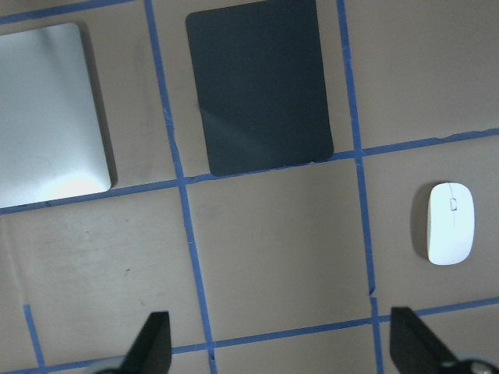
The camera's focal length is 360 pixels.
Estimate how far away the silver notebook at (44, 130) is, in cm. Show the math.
True size ≈ 21.4 cm
Endpoints: (28, 30), (56, 199)
Size in pixels = √((56 − 28)² + (199 − 30)²) = 171 px
Distance = focal length × true size / size in pixels = 360 × 21.4 / 171 = 45.1 cm
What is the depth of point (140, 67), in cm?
45.8
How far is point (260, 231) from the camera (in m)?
0.493
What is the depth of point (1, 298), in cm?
50.1
